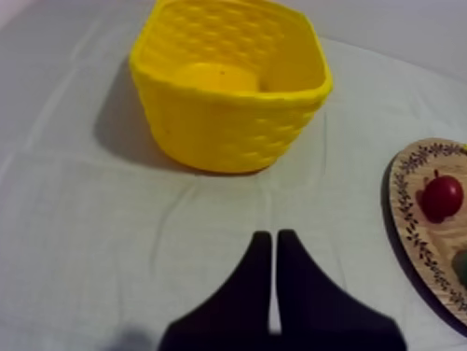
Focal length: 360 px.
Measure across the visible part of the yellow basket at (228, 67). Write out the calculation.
Real span ≈ 18.0 cm
Edge pixels: (136, 86), (331, 86)
Span in pixels = 331 − 136 = 195 px
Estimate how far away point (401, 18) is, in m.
0.654
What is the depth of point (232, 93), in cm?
28.9
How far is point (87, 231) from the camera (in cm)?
29.7
